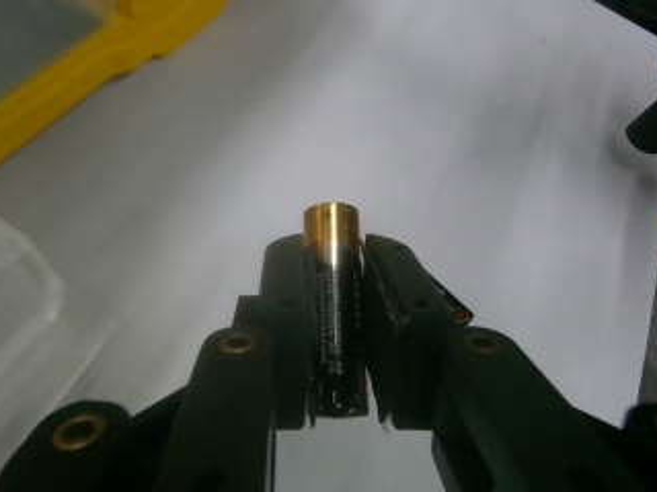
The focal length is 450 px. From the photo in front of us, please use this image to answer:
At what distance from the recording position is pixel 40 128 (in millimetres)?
176

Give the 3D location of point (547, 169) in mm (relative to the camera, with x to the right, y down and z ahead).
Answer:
(125, -44, 267)

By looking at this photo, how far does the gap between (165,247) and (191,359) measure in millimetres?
49

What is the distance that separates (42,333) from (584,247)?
26.1 centimetres

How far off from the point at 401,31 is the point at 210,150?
0.156m

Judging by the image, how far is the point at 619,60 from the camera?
0.336 meters

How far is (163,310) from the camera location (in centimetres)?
17.2

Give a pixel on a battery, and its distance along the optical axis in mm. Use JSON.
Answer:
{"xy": [335, 308], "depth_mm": 92}

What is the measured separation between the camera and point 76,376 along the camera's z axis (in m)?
0.153

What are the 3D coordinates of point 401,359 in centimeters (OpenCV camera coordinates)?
(1.2, 1.9, 7.4)

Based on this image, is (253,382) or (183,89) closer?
(253,382)

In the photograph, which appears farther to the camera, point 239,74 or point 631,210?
point 631,210

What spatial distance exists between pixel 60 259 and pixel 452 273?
0.173 m

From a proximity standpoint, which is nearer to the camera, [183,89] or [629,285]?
[183,89]

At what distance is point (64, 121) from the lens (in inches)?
7.57

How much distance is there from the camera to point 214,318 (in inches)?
6.95

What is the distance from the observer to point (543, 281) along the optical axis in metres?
0.232

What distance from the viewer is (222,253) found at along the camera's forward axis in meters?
0.190
